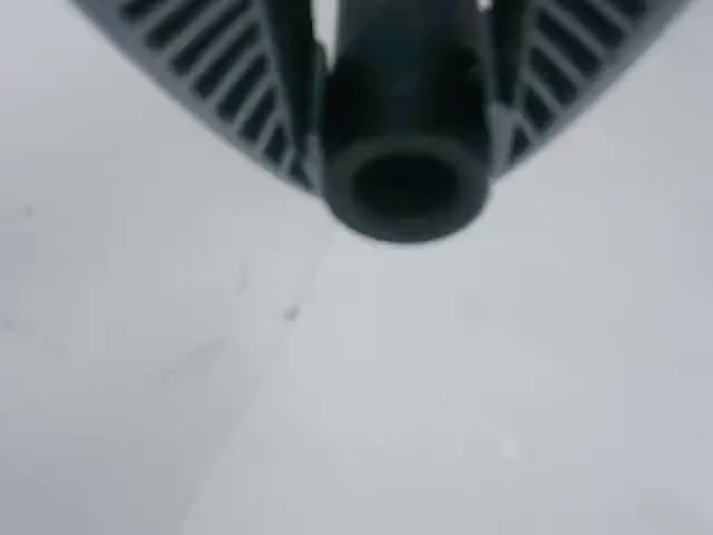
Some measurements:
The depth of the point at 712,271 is 16.8 centimeters.
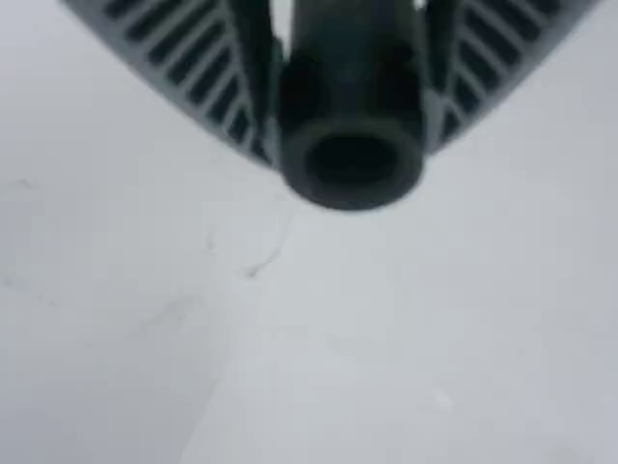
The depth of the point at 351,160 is 9.0 centimeters.
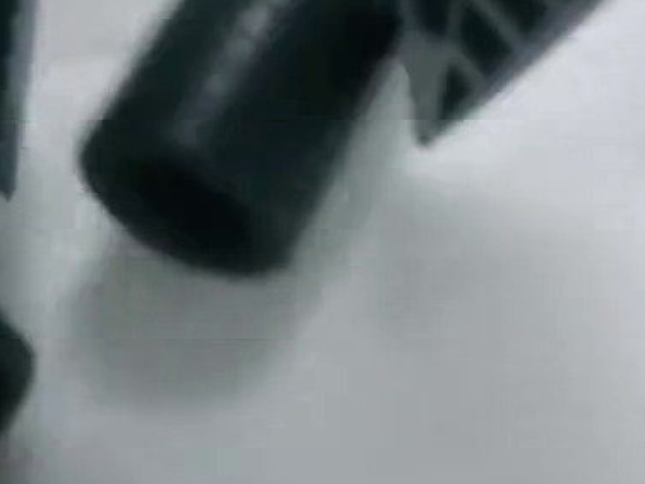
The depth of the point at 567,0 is 7.3 centimeters.
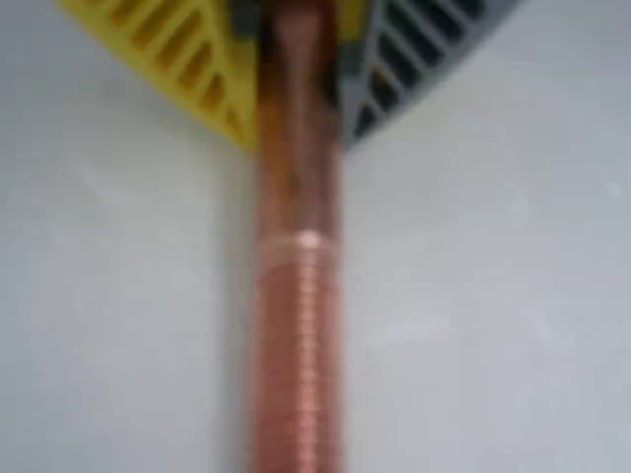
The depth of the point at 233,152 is 11.7 centimeters.
